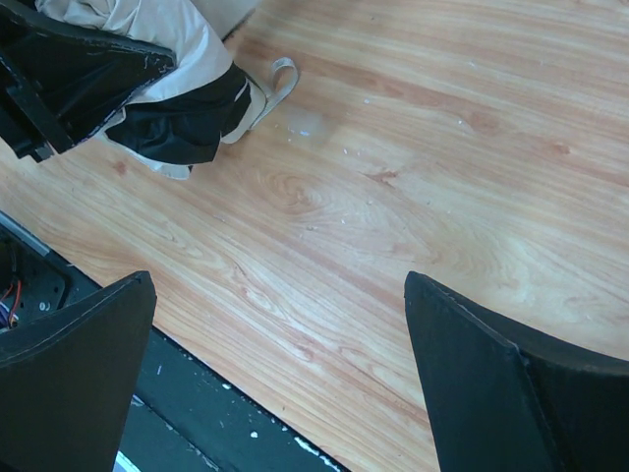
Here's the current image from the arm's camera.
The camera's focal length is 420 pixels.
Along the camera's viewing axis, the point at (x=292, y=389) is 0.33 metres out.
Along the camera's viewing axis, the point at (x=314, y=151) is 0.34 metres out.
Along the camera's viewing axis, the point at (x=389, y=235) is 0.31 metres out.
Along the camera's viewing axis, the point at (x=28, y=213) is 0.45 metres out.
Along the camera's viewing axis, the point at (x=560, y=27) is 0.28 metres out.
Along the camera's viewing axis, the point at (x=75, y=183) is 0.43 metres out.
